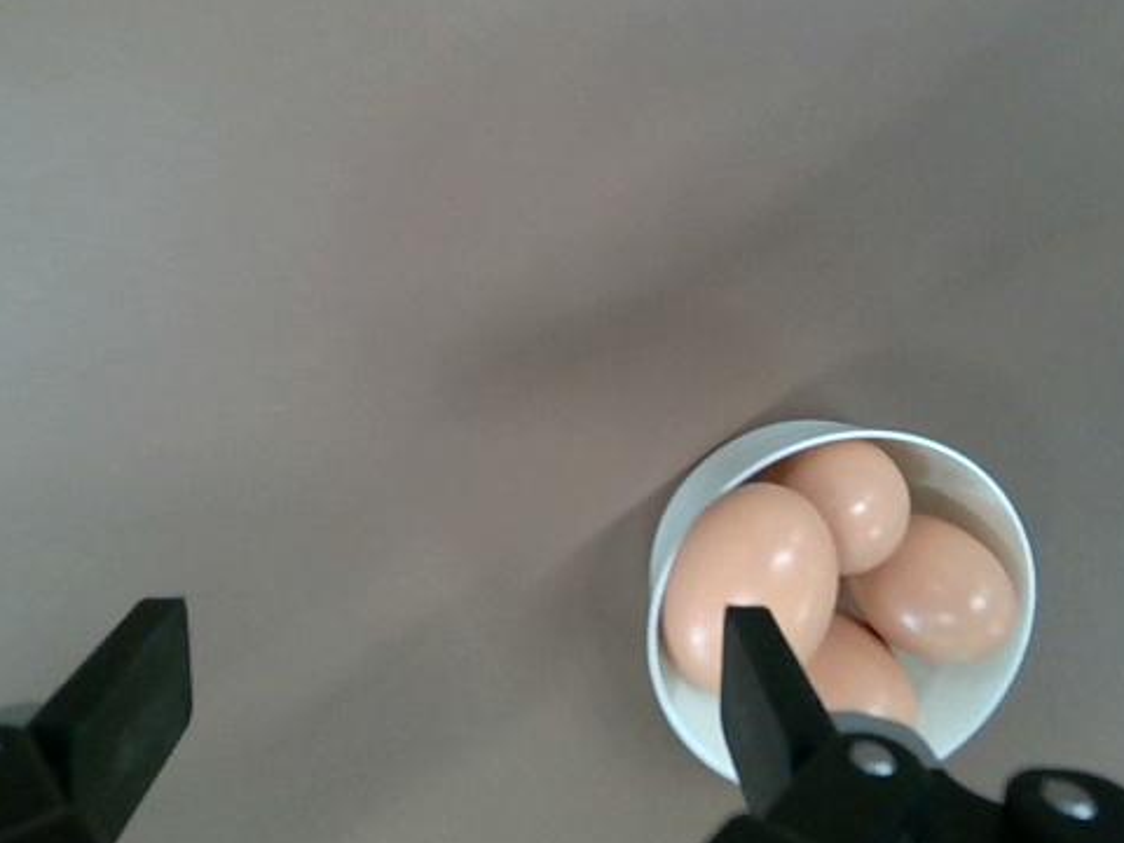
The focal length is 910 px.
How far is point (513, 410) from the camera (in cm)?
28.7
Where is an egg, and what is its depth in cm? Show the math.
Pixel: (759, 549)
Opposite edges: (663, 609), (835, 555)
Size in pixels = √((835 − 663)² + (609 − 555)²) = 180 px
Actual size ≈ 5.0 cm
Depth = focal length × actual size ÷ size in pixels = 910 × 5.0 ÷ 180 = 25.3 cm
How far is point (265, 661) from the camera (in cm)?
29.4
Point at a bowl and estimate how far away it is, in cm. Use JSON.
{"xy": [951, 488], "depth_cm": 27.4}
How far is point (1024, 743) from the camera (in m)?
0.328
